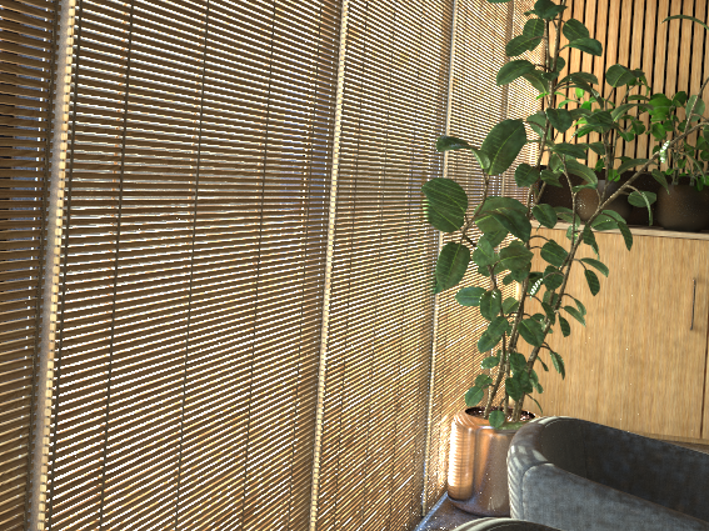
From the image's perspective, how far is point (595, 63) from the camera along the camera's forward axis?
724 cm

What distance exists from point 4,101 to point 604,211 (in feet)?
12.6

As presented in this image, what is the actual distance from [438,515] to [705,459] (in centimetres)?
242

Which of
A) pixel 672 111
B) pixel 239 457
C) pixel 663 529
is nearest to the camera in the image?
pixel 663 529

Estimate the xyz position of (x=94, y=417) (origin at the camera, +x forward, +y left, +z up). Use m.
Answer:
(2.13, 0.48, -0.28)

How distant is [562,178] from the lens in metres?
7.56

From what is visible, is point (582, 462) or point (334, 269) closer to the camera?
point (582, 462)

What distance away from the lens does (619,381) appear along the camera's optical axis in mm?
6736

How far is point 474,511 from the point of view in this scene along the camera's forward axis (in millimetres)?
5001

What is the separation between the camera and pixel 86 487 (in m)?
2.12

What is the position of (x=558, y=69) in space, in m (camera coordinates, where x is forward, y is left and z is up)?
(4.63, -0.87, 0.84)

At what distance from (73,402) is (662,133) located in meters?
5.45

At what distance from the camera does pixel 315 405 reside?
3.34m

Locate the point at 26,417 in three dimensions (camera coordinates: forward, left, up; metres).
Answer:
(1.92, 0.54, -0.25)

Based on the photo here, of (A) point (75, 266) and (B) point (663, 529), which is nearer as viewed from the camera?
(A) point (75, 266)

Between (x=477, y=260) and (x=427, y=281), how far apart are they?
225 mm

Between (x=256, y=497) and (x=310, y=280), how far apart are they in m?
0.62

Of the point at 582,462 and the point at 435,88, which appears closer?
the point at 582,462

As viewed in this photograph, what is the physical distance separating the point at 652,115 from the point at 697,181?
0.56 metres

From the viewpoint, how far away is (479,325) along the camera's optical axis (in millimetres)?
5779

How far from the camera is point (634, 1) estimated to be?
733cm

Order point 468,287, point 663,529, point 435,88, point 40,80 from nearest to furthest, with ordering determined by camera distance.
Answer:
1. point 40,80
2. point 663,529
3. point 435,88
4. point 468,287

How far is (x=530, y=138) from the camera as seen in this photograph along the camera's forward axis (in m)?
6.98
